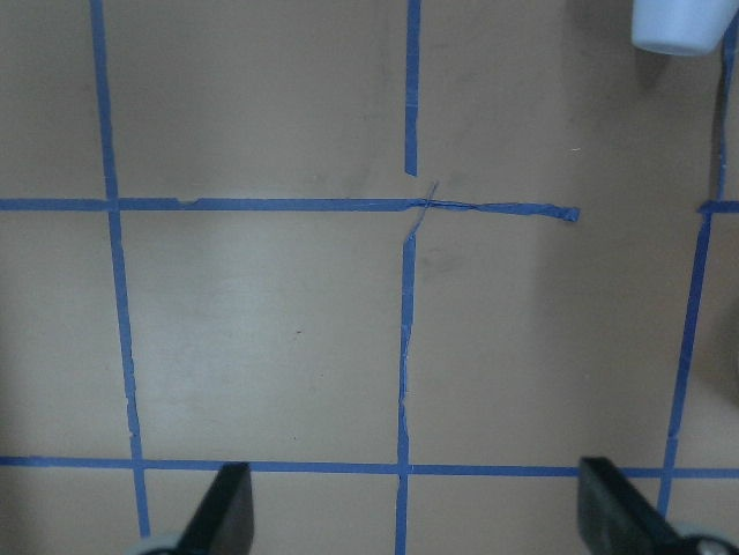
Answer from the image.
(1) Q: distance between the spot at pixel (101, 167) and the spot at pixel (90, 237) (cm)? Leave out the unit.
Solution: 5.9
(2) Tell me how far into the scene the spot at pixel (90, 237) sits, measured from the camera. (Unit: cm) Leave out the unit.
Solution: 44.5
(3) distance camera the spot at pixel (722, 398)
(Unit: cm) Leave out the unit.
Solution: 45.3
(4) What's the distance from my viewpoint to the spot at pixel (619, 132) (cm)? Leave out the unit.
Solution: 41.5
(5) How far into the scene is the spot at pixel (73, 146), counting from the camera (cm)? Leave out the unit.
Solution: 43.0
